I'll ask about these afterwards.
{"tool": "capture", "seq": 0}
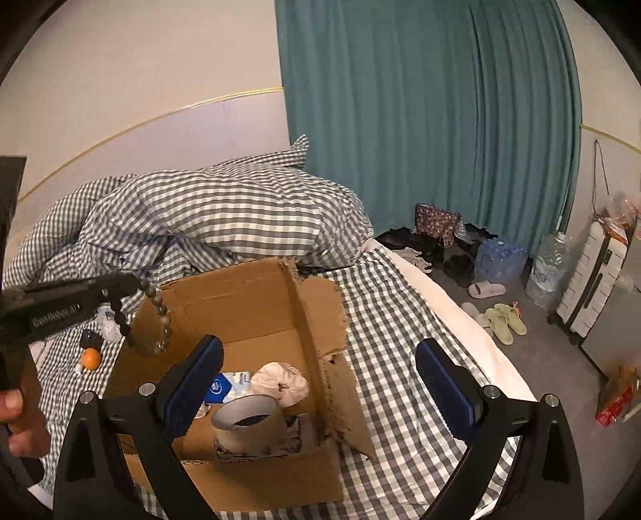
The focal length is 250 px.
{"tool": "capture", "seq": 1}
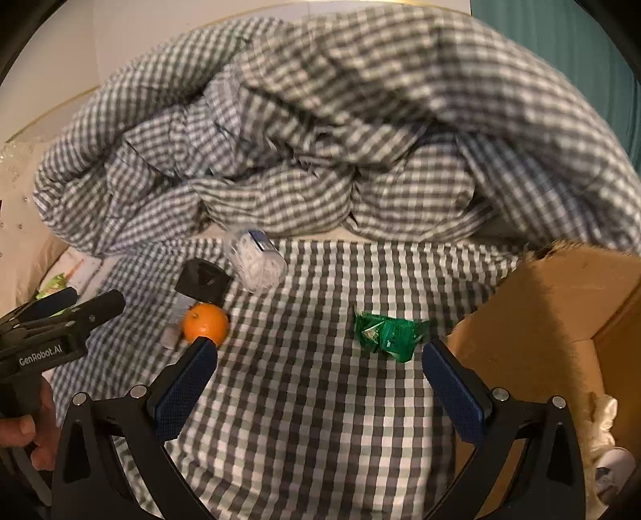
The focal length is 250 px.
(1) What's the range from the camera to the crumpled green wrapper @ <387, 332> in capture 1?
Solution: 0.225 m
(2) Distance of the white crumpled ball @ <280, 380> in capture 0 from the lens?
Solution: 0.309 m
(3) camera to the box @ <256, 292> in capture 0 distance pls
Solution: 0.385 m
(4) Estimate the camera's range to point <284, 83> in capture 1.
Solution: 0.218 m
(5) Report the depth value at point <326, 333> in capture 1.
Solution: 0.261 m
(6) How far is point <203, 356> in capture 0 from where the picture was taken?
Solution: 0.091 m
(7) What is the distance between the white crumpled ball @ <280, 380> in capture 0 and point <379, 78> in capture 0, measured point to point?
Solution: 1.685 m
